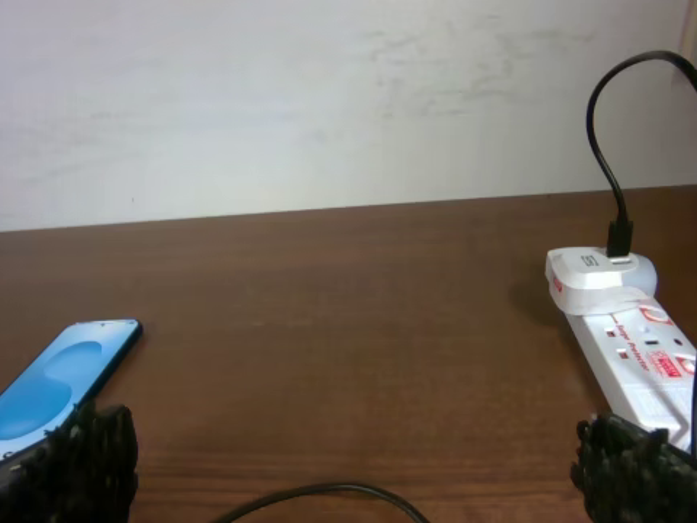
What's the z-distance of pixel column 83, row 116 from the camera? Somewhere near 60.3 cm.
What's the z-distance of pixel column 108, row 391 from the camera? Somewhere near 37.0 cm.
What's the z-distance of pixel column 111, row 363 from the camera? Somewhere near 38.5 cm.
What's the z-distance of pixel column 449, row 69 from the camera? Somewhere near 54.7 cm.
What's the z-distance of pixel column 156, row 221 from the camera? Somewhere near 66.1 cm.
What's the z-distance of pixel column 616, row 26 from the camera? Somewhere near 51.4 cm.
